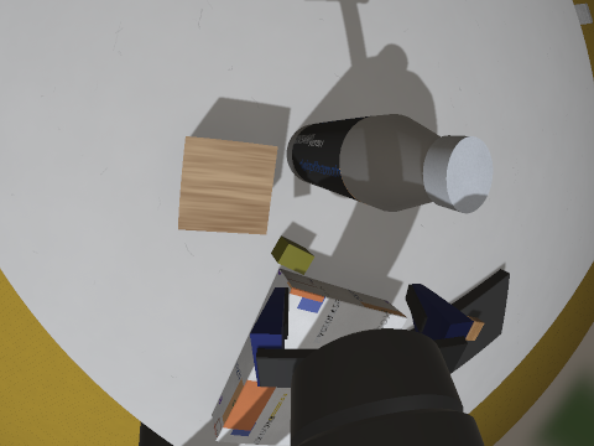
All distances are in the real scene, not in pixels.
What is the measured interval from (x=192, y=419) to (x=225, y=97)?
0.34m

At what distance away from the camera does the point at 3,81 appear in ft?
0.48

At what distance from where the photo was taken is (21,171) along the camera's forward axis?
0.566 ft

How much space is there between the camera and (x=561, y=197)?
1.396 feet

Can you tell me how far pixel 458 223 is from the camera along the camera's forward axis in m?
0.33

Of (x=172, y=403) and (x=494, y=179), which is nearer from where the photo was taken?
(x=172, y=403)

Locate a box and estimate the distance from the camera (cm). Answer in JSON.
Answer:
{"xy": [308, 327], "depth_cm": 24.5}

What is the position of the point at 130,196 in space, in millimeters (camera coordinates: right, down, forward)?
(-131, -21, 211)

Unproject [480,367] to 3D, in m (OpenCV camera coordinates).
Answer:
(0.354, 0.275, 0.459)

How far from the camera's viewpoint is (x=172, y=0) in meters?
0.18

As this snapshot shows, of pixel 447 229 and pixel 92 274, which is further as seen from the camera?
pixel 447 229

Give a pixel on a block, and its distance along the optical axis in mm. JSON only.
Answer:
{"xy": [292, 255], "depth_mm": 243}

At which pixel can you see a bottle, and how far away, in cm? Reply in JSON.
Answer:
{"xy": [392, 162], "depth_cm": 12.3}

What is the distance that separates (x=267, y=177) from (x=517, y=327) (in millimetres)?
602

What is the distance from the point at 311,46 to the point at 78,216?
0.786 ft

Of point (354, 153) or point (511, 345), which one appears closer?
point (354, 153)

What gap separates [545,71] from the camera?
33.8 cm

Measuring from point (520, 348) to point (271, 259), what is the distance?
643mm

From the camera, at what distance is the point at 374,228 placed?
290 millimetres

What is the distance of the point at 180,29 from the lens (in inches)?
7.48
